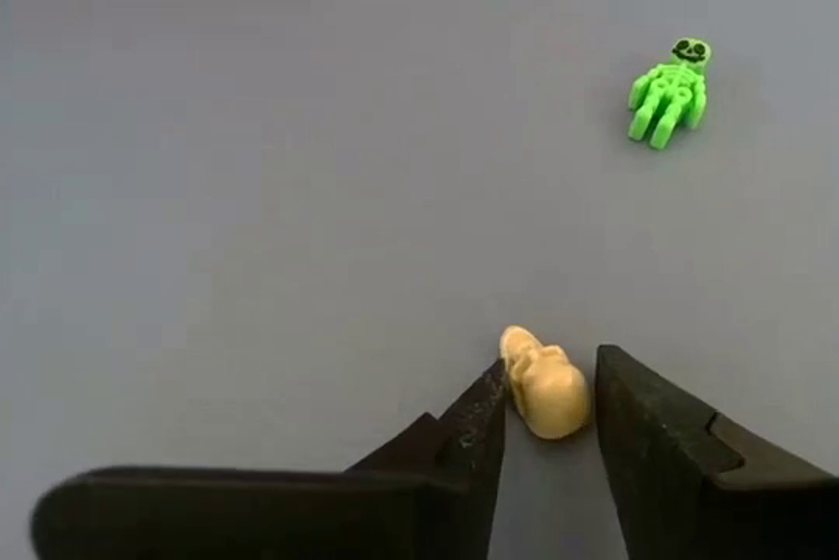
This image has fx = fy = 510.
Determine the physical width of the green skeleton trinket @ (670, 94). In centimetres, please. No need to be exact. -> About 2 centimetres.
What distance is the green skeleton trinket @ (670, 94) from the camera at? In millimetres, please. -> About 133 millimetres.
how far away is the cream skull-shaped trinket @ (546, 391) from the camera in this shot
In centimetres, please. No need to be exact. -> About 10 centimetres.
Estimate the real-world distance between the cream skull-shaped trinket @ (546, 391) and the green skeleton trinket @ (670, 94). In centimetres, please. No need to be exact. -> About 9 centimetres.
